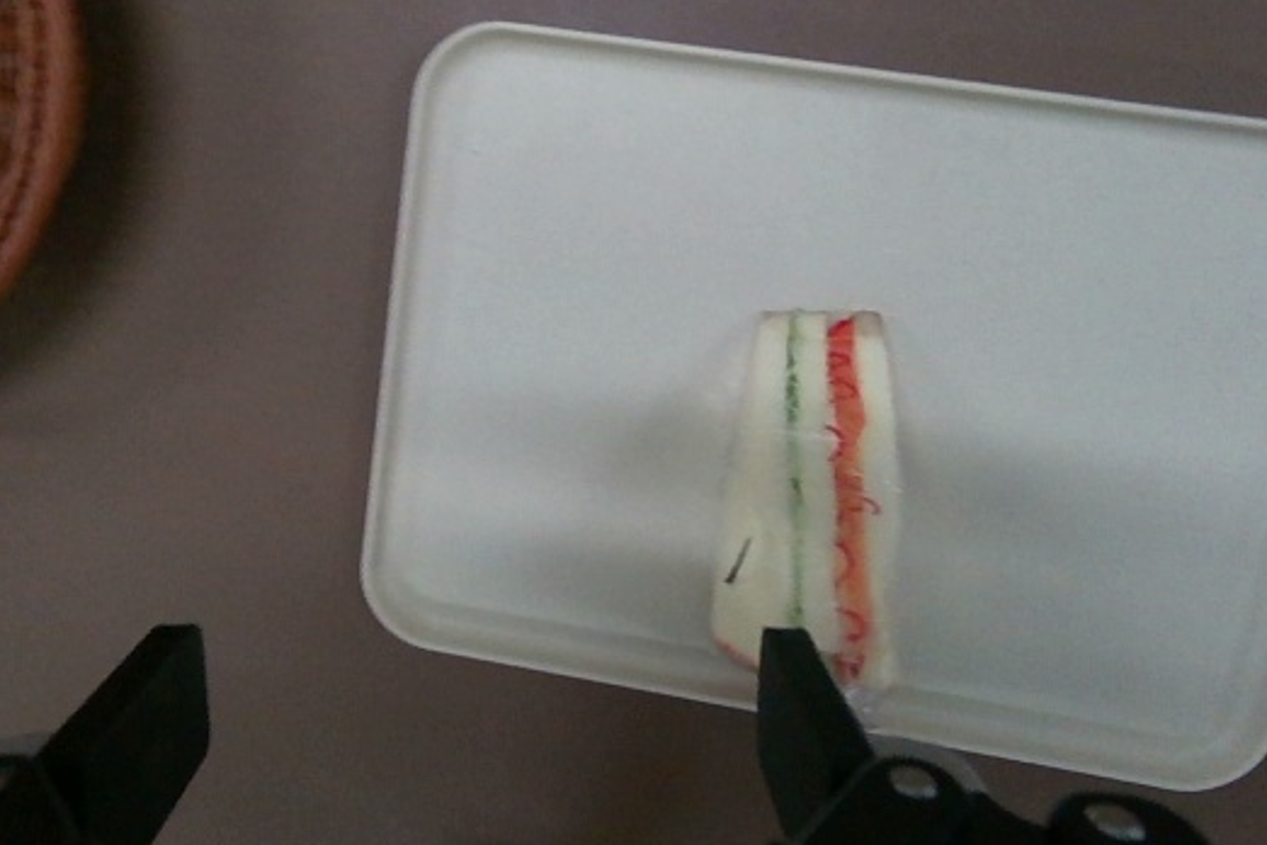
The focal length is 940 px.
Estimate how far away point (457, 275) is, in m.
0.392
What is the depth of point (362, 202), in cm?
39.3
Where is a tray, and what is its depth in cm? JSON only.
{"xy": [578, 329], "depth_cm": 38.9}
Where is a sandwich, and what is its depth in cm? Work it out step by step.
Position in the image: (816, 494)
Opposite edges: (723, 496), (898, 505)
Size in the image = sqrt((898 - 723)^2 + (505 - 496)^2) = 175 px
Actual size: about 6.9 cm
Distance = focal length * actual size / size in the image = 940 * 6.9 / 175 = 37.1 cm
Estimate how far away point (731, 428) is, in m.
0.387
